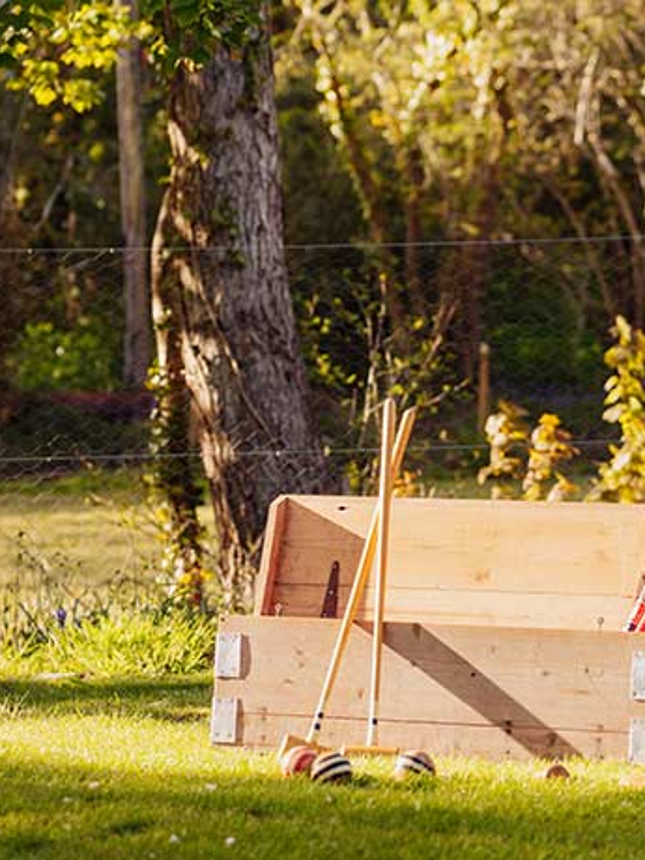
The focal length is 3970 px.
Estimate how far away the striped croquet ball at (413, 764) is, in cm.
1056.2
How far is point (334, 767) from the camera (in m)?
10.297
